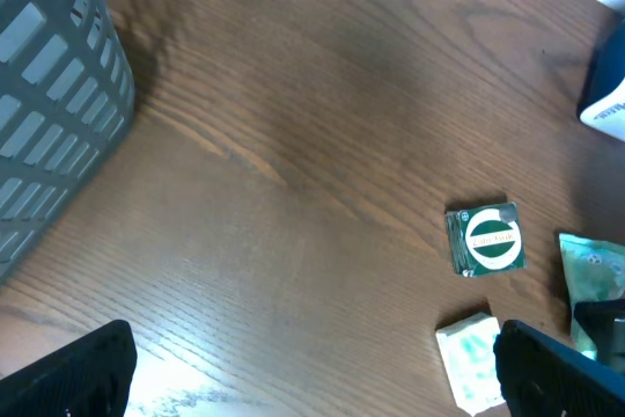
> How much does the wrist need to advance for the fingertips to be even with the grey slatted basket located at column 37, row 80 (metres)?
About 0.111 m, forward only.
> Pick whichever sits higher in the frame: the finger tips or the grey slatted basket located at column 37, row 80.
In the frame, the grey slatted basket located at column 37, row 80 appears higher than the finger tips.
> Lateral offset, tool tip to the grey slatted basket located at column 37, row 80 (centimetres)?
Roughly 12.7 cm to the left for the grey slatted basket located at column 37, row 80.
